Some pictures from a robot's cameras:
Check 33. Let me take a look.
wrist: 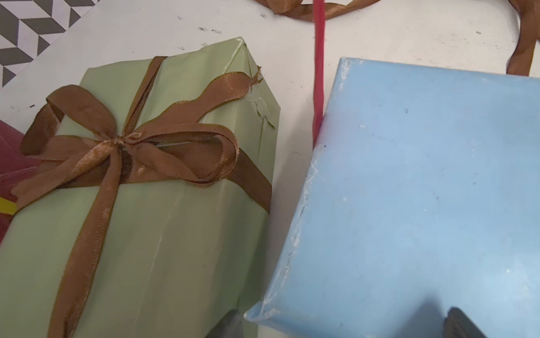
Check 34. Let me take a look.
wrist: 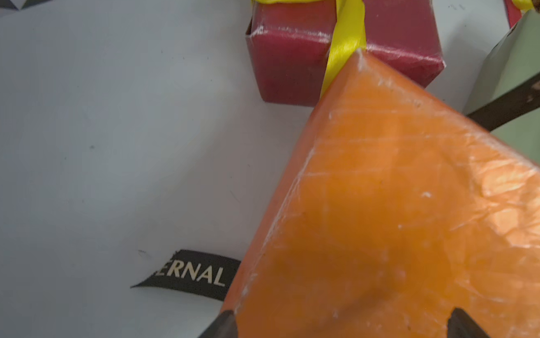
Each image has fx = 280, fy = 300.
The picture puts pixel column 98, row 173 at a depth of 0.227 m.
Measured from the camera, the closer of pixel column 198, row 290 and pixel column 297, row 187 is pixel column 297, row 187.
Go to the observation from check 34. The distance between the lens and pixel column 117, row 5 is 0.281 m.
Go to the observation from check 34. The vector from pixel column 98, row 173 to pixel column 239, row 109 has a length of 0.111 m.
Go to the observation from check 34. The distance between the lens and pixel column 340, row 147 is 0.102 m.
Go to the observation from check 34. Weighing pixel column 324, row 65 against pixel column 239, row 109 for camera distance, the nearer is pixel column 324, row 65.
